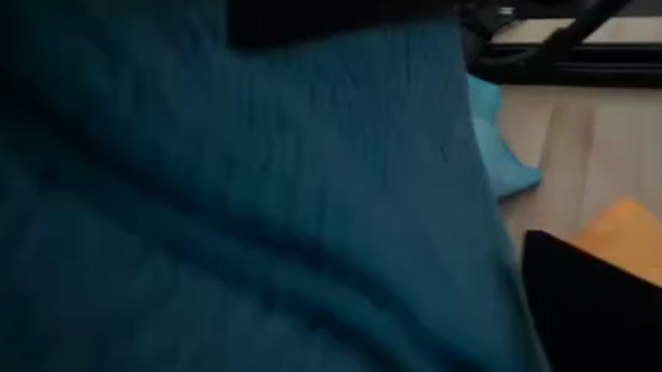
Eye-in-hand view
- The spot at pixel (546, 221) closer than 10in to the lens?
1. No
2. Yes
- 1
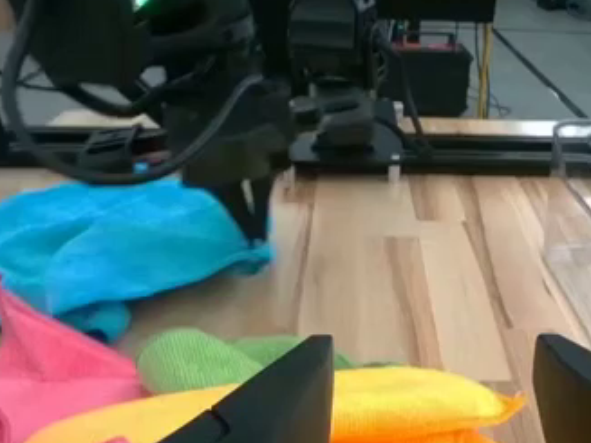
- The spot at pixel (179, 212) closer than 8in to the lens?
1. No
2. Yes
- 1
